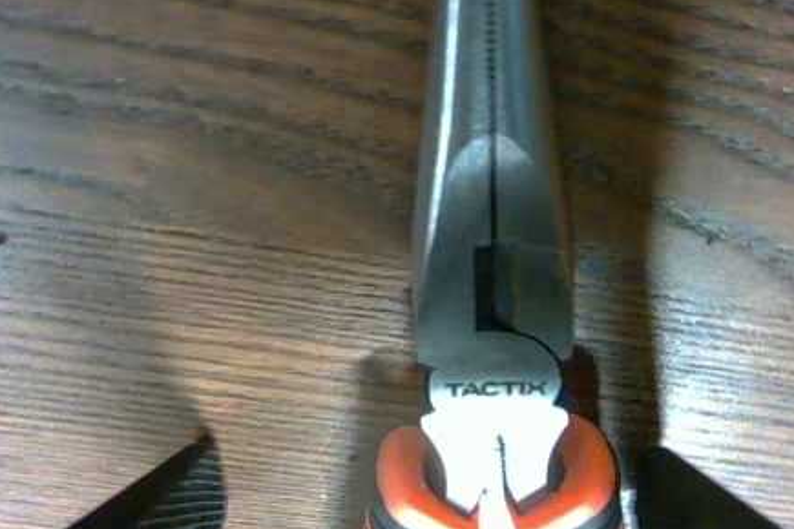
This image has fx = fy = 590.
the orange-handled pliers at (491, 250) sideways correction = 0.7 cm right
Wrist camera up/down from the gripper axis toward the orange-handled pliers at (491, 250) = Up
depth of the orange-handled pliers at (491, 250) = 6.4 cm
